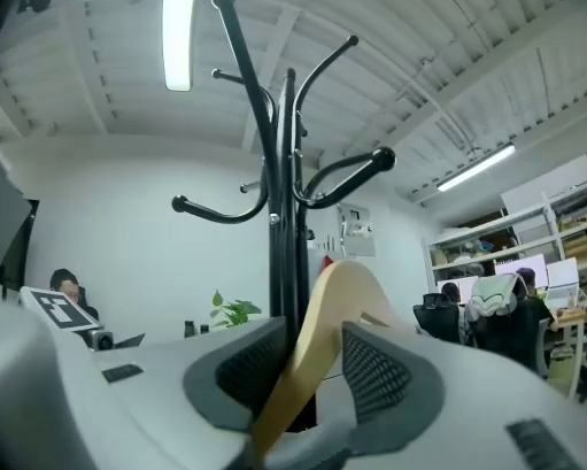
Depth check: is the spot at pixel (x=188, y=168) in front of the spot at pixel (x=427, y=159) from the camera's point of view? Yes
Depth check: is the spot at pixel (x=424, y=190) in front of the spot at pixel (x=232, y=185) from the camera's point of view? No
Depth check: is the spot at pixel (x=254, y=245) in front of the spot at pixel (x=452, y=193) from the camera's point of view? Yes
